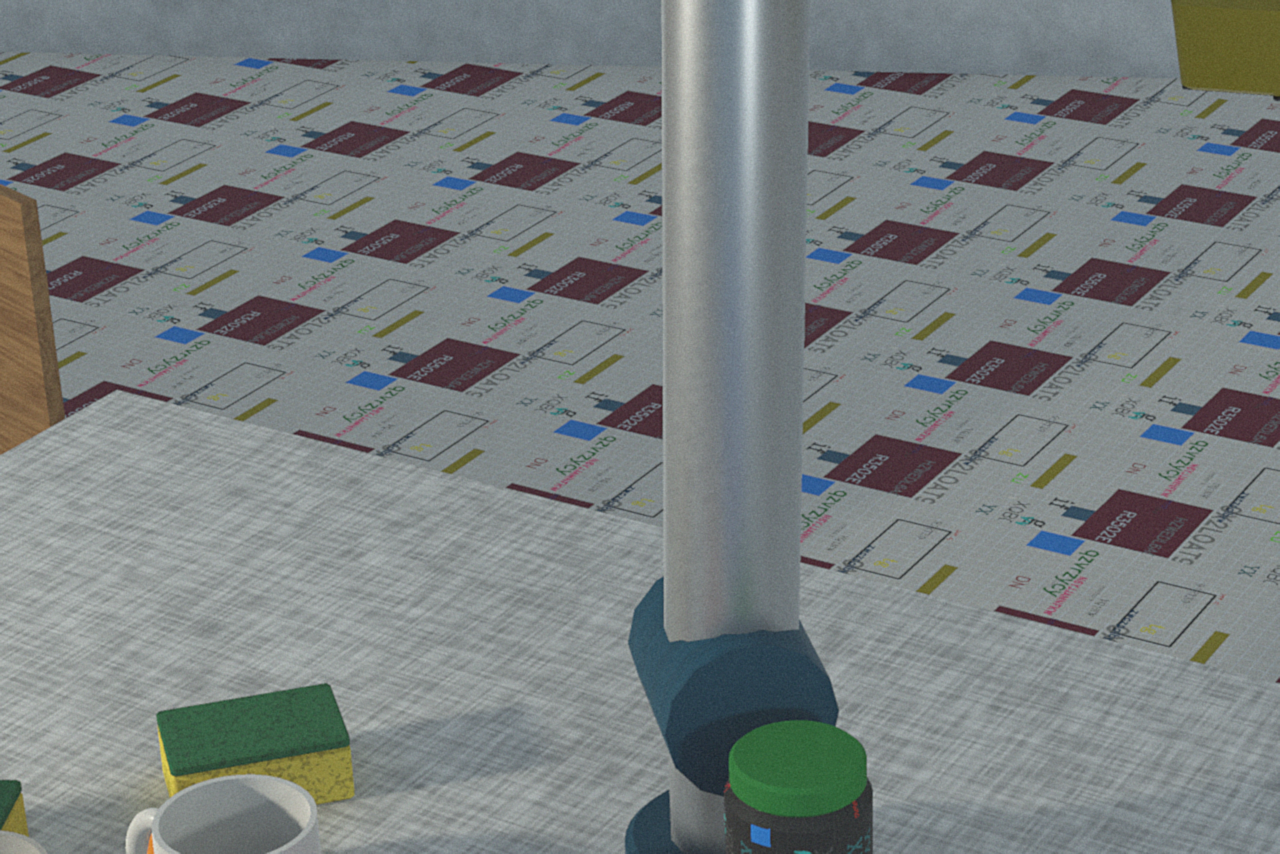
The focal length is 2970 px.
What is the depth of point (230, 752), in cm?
152.6
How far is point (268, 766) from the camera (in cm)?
152.9
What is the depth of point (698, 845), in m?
1.423
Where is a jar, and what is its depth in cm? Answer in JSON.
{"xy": [798, 792], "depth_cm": 129.2}
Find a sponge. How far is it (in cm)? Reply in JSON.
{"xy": [261, 741], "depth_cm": 153.4}
